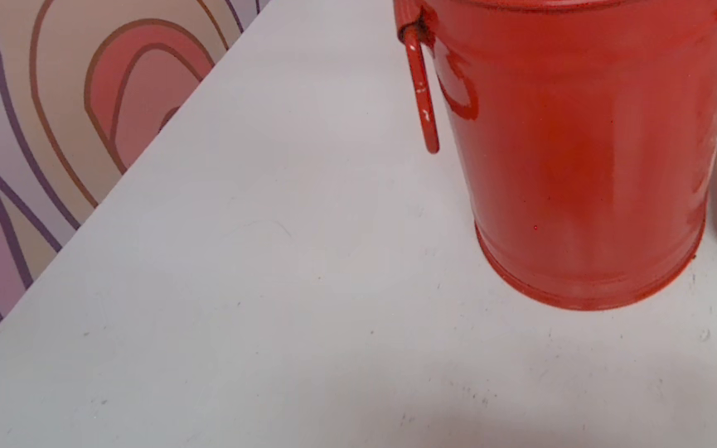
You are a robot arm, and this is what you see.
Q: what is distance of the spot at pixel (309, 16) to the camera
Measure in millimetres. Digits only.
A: 368
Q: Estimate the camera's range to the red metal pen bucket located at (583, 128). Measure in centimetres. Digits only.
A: 12.7
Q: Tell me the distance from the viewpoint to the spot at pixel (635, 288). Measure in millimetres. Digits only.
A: 173
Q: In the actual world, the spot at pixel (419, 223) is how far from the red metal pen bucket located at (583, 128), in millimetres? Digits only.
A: 114
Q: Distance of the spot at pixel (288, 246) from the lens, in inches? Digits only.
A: 9.9
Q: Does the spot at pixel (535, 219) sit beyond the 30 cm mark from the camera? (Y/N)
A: N.
